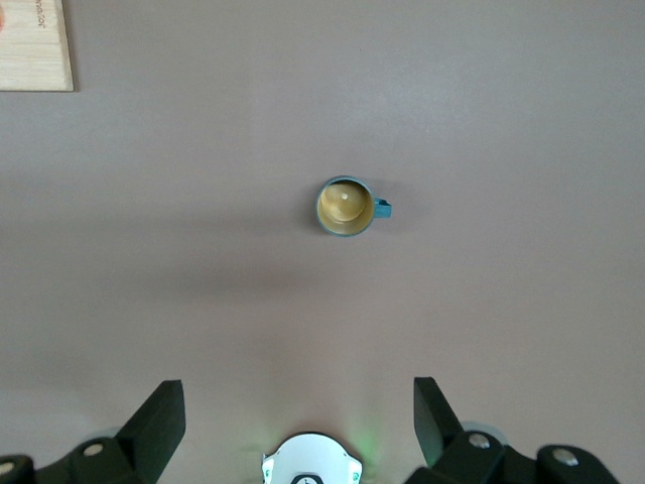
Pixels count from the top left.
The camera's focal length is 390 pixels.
Q: Jaw opening for the cup at 348,207?
A: ~0.096m
Q: depth from camera for the cup at 348,207
A: ~0.615m
